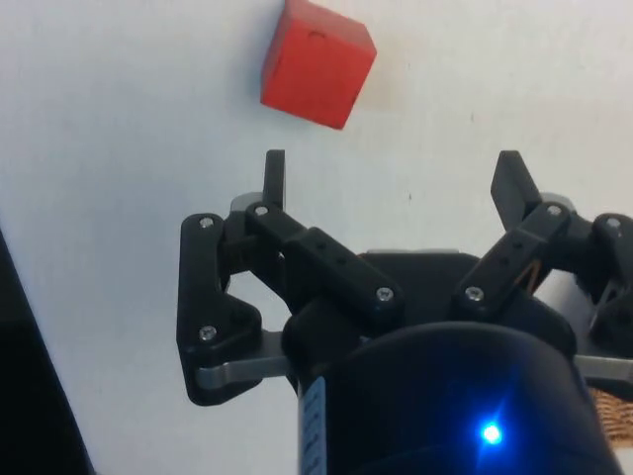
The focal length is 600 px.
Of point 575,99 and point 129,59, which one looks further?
point 575,99

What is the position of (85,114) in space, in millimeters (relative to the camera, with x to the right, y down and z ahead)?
(-148, -85, 385)

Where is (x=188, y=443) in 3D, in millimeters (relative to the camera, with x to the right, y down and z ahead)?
(-126, 190, 589)

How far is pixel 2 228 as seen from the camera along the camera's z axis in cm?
43.1

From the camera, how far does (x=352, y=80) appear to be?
333mm

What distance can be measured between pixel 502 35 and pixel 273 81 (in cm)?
15.0

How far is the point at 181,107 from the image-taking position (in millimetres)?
386

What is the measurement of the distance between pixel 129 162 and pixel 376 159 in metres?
0.168

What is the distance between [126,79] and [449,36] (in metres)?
0.201

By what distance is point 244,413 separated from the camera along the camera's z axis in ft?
1.863

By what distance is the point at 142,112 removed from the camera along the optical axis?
38.6cm

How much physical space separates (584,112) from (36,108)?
0.357 metres

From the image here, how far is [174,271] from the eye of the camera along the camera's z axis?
463 mm

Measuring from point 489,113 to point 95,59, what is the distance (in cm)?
25.2

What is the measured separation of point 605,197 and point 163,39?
0.330 meters

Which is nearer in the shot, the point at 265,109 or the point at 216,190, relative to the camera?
the point at 265,109

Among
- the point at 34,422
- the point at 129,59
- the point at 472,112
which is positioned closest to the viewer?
the point at 129,59

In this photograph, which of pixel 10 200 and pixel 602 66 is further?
pixel 10 200

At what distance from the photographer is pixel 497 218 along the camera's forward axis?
1.492 ft

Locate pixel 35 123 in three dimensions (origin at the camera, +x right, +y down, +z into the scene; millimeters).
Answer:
(-180, -79, 386)

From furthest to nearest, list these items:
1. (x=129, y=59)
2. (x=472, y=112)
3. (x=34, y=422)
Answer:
1. (x=34, y=422)
2. (x=472, y=112)
3. (x=129, y=59)

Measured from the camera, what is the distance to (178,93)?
381mm

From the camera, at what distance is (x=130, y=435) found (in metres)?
0.576
